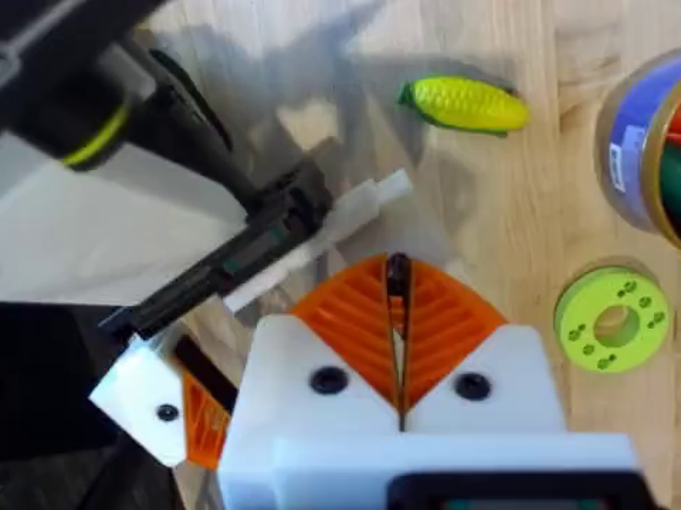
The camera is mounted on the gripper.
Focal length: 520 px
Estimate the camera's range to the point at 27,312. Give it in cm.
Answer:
138.8cm.
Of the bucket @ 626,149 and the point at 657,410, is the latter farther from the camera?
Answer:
Yes.
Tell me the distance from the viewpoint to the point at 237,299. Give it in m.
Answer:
0.210m.
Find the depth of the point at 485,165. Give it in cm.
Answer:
37.9cm.
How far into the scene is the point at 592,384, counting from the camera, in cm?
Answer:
43.4cm.
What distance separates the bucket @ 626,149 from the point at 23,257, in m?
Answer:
0.320m.
